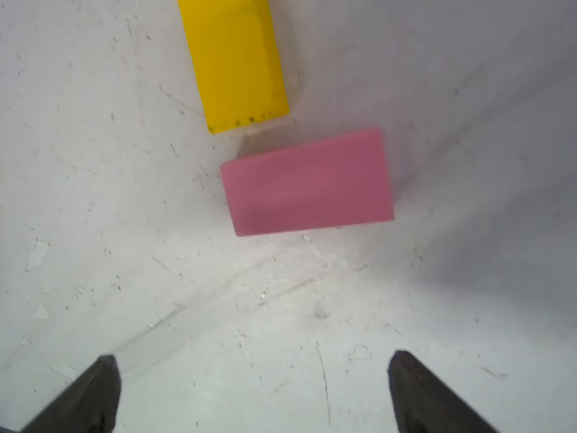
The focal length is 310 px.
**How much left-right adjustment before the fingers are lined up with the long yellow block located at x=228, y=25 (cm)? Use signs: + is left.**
0.9

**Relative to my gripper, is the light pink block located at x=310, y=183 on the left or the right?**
right

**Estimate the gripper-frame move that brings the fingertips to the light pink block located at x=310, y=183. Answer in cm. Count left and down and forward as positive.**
-2.0, -4.2, 3.9

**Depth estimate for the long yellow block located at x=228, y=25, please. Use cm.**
10.8

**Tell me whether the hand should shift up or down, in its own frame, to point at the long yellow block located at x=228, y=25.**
up

